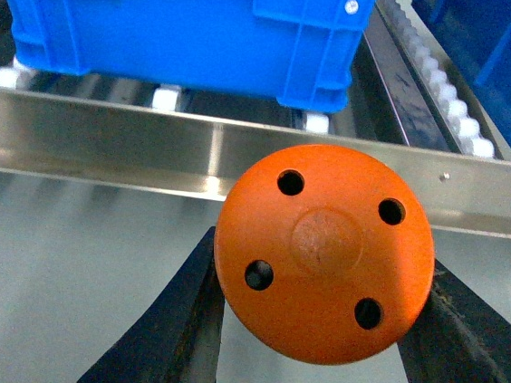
<question>width of the orange cap?</question>
<answer>About 44 millimetres</answer>
<question>Find the distance between the steel rail and the orange cap.</question>
<answer>About 266 millimetres</answer>
